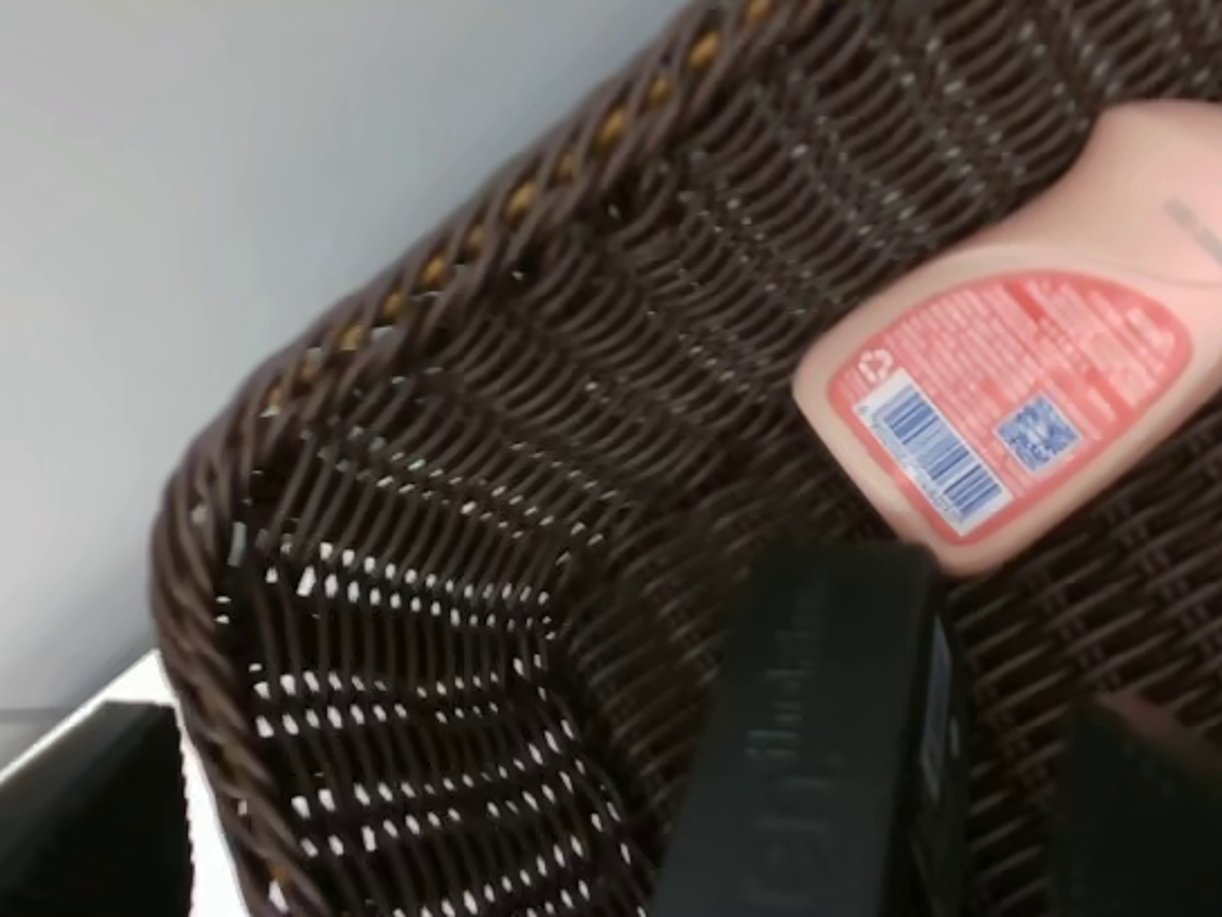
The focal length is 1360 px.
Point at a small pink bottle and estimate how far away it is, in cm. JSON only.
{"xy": [1003, 382], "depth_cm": 24.8}
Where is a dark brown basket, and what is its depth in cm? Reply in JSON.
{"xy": [460, 536], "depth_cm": 30.9}
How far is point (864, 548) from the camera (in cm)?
25.8
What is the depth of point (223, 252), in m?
0.30
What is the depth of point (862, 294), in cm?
28.1
